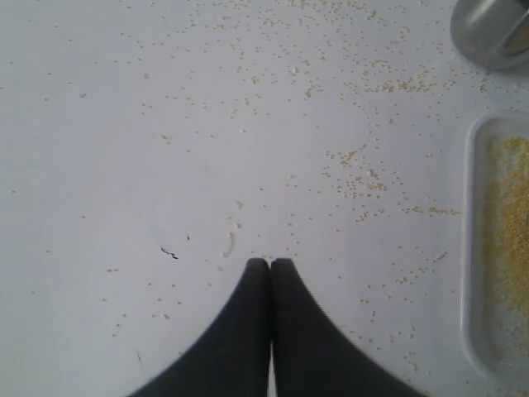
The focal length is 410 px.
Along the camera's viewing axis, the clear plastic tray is 277 millimeters out.
